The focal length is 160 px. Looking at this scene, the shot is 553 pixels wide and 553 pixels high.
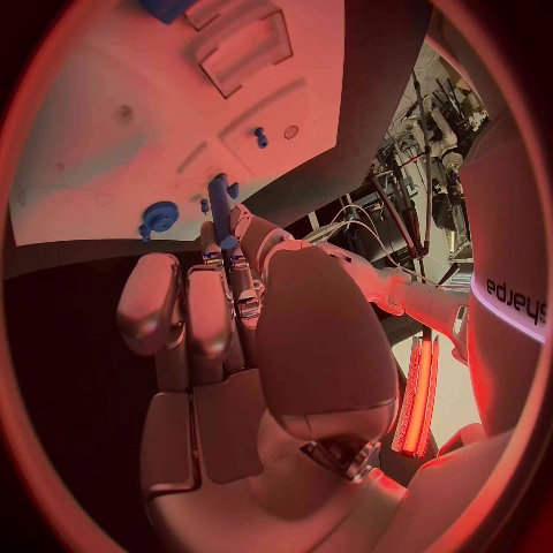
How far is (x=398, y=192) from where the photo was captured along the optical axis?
0.606 m

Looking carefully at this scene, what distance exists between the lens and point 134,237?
0.219 meters

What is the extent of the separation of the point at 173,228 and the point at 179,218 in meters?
0.035

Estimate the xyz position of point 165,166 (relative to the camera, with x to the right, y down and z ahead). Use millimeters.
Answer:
(-131, -108, 146)

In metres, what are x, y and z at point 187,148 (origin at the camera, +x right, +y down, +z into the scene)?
(-0.099, -0.120, 0.142)

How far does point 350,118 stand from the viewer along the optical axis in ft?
0.645

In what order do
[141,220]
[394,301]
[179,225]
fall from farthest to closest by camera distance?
[394,301] → [179,225] → [141,220]

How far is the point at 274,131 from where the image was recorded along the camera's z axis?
6.99 inches

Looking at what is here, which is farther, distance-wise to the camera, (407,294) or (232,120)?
(407,294)

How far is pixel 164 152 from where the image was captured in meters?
0.130

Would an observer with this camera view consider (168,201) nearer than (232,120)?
No

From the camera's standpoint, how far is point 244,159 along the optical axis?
0.207m

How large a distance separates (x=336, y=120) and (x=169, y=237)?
38.1cm

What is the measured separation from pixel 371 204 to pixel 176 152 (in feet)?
5.095

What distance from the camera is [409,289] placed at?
1.120 ft

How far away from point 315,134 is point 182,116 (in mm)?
200

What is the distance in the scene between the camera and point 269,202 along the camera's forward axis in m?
0.412

